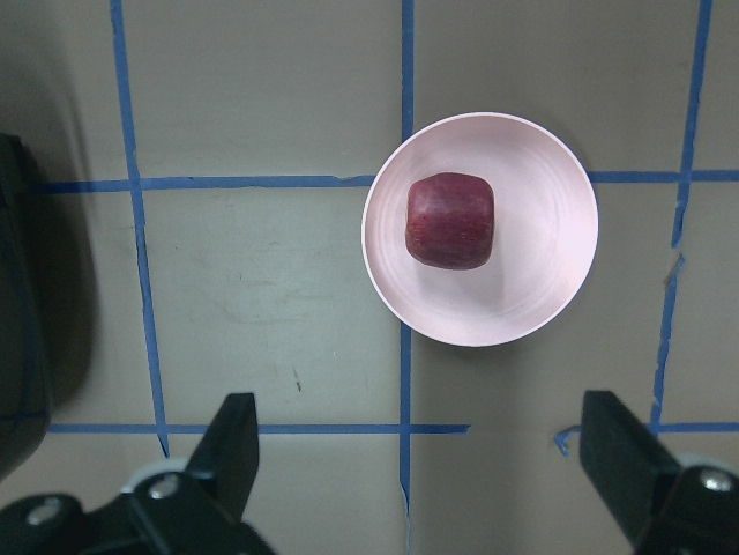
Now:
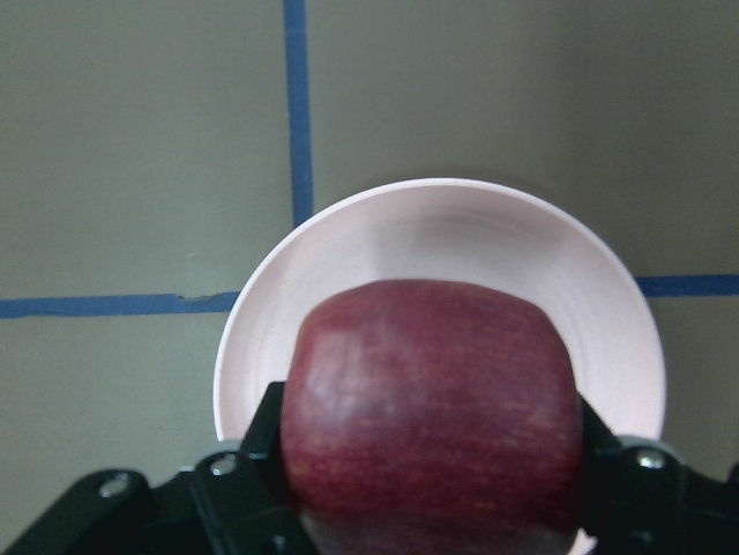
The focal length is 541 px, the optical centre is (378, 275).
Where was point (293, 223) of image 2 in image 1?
[402, 137]
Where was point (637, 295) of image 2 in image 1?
[585, 178]
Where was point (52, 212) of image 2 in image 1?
[265, 127]
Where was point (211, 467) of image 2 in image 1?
on the gripper
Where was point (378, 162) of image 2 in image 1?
[450, 104]
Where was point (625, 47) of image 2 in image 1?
[586, 45]
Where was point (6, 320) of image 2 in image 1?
[233, 190]
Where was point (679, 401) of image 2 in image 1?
[607, 242]
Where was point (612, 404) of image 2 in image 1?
[571, 239]
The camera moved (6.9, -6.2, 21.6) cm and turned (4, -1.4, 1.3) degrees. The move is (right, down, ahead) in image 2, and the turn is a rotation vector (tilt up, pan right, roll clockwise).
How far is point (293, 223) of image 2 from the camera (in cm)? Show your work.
Same point in image 1: (402, 137)
Lens distortion: small
Corrected for the turn = (402, 137) rotated by (-4, 1.4, -1.3) degrees = (412, 176)
Shift in x = 412 - 293 = 119 px
Pixels from centre = 412 - 378 = 34 px
Depth = (focal length * move right - pixels from centre * move ahead) / shift = (541 * 6.9 - 34 * 21.6) / 119 = (3732.9 - 734.4) / 119 = 2998.5 / 119 = 25.2 cm
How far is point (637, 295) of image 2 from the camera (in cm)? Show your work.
Same point in image 1: (585, 178)
Lens distortion: small
Corrected for the turn = (585, 178) rotated by (-4, 1.4, -1.3) degrees = (596, 211)
Shift in y = 211 - 295 = -84 px
Pixels from centre = 211 - 275 = -64 px
Depth = (focal length * move down - pixels from centre * move ahead) / shift = (541 * (-6.2) - (-64) * 21.6) / (-84) = (-3354.2 - (-1382.4)) / (-84) = -1971.8 / (-84) = 23.5 cm
